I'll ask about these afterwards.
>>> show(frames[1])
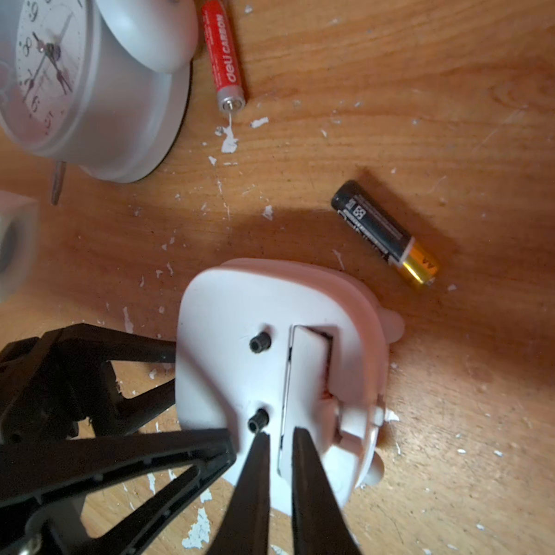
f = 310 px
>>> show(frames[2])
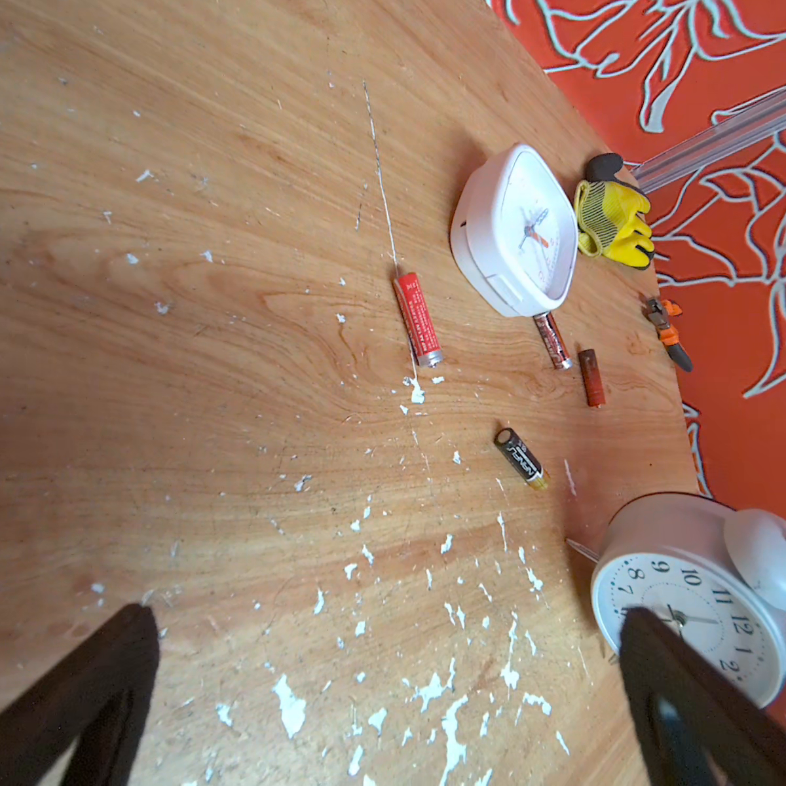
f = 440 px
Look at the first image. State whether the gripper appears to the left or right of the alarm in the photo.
right
